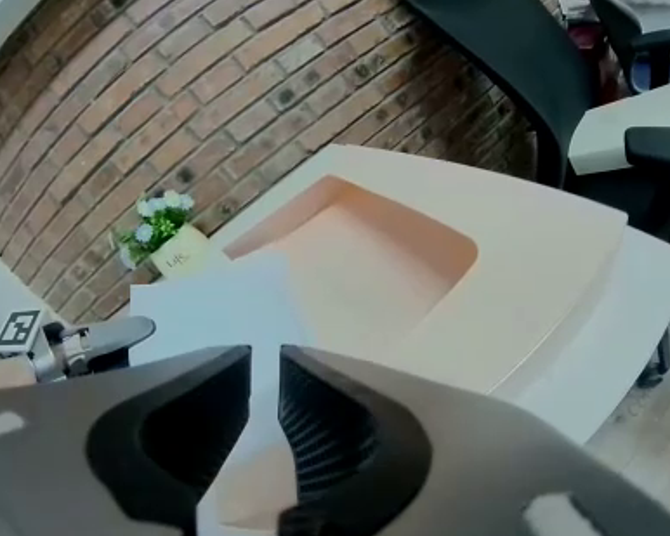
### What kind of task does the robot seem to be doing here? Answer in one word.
Manipulation

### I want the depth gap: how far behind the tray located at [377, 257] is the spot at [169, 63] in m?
0.099 m.

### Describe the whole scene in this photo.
A gripper with dark, ridged fingertips reaches over a white table that holds a pale, box-like object with a wide recess, with a flat white sheet next to it. A small potted plant with white flowers stands near a brick wall, and another gripper finger shows at the left. A black office chair is in the background on the right.

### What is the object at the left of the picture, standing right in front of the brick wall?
It is a small pale yellow pot holding white flowers with green leaves.

